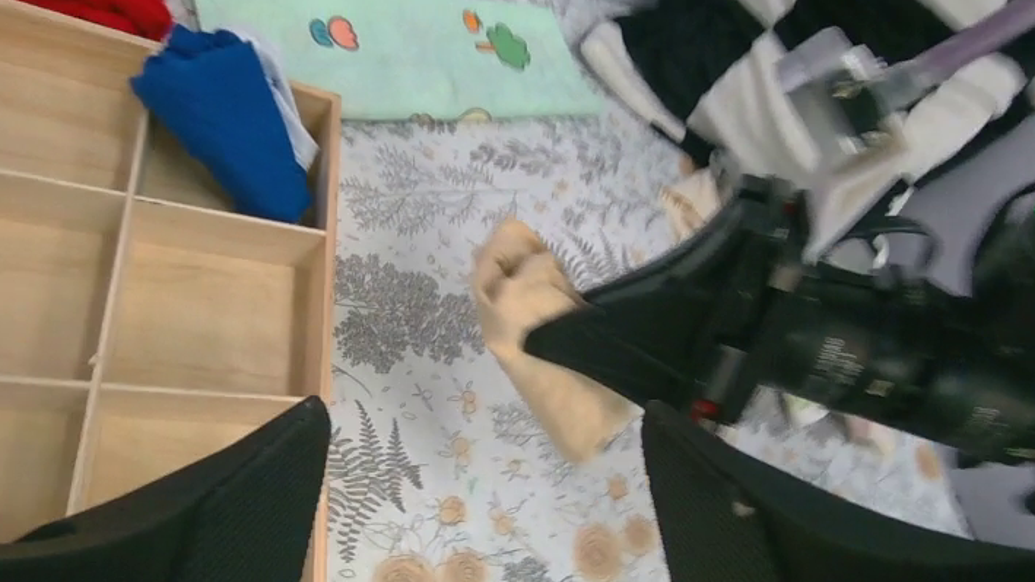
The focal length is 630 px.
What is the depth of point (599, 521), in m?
0.459
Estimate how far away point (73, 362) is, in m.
0.336
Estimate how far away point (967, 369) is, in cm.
22.7
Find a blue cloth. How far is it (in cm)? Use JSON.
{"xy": [199, 85], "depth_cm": 34.6}
